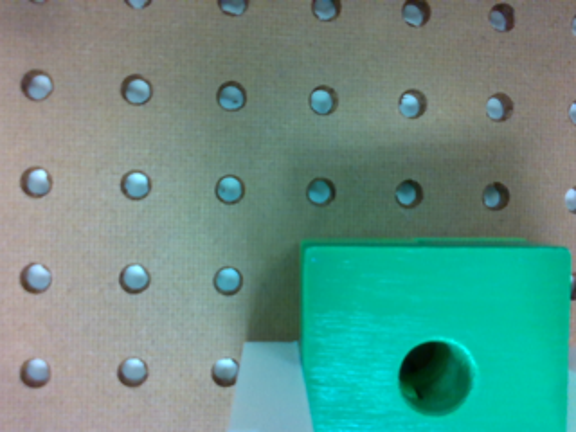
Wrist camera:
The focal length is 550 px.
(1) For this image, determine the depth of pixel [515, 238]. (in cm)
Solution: 15.9cm
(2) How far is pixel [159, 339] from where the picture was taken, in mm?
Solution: 151mm
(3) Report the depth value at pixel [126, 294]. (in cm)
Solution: 15.0cm
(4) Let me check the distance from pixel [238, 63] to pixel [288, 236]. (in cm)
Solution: 4.9cm
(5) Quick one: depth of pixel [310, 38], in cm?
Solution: 15.3cm
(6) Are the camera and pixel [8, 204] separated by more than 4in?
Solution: yep
